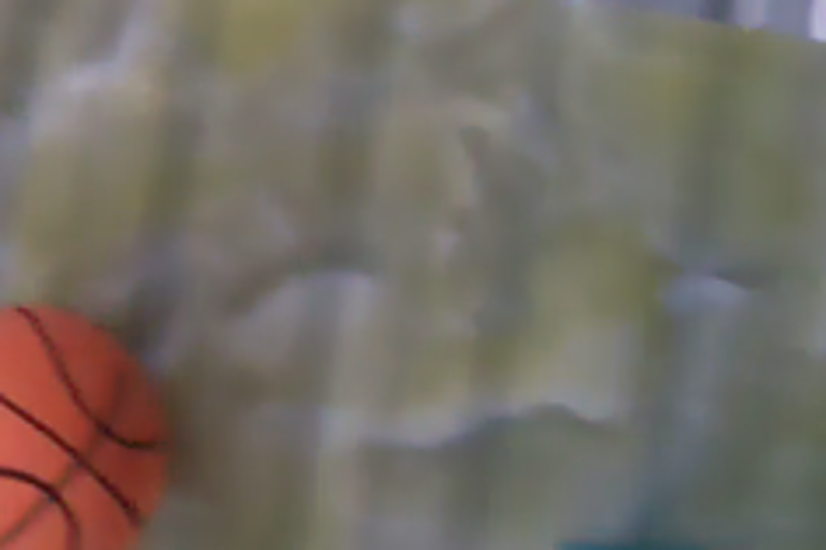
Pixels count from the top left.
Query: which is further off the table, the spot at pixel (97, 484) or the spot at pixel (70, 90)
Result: The spot at pixel (97, 484)
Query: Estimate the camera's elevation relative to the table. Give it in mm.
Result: Roughly 368 millimeters
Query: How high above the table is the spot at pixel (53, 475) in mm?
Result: Roughly 58 millimeters
